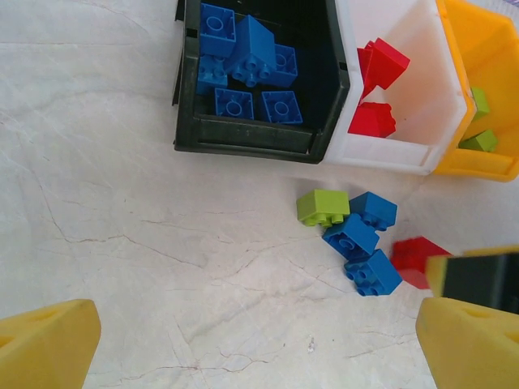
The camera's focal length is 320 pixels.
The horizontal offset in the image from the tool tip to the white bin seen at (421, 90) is 16.2 cm to the right.
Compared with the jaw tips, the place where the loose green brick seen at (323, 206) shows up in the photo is higher.
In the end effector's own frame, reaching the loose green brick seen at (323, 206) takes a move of 5.3 cm to the right, 4.4 cm down and 15.2 cm forward.
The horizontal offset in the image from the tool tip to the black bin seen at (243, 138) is 0.9 cm to the left.
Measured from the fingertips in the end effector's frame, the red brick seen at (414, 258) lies 13.7 cm to the right, 9.6 cm down and 15.2 cm forward.
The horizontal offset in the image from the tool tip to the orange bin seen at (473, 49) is 26.1 cm to the right.
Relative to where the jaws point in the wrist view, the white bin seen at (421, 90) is 3.0 cm up.
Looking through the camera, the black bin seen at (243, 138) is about 23.7 cm away.
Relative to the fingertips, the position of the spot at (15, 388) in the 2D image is lower.
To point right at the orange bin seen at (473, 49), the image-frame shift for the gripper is up.
